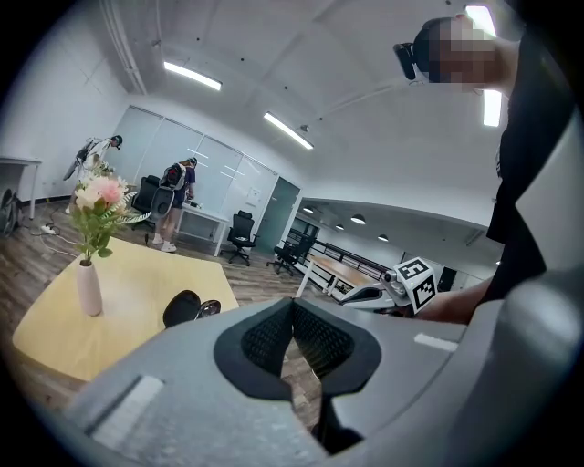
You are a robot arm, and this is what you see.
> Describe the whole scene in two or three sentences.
A gripper with dark textured jaws points into a large room with white walls and bright ceiling lights. A light wooden table at the left holds a pale pink vase of flowers and a dark rounded object. A person in dark clothing stands close by on the right, and two other people are near the far wall among desks and office chairs.
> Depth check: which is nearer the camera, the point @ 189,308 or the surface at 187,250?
point @ 189,308
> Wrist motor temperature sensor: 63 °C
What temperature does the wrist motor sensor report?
63 °C
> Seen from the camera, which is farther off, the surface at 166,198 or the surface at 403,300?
surface at 166,198
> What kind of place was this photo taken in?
An office-like room
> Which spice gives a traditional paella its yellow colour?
Saffron
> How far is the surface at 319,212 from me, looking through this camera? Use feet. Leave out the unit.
19.1
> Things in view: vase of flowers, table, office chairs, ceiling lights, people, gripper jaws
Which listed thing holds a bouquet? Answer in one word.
Vase
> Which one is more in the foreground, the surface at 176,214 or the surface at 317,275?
surface at 176,214
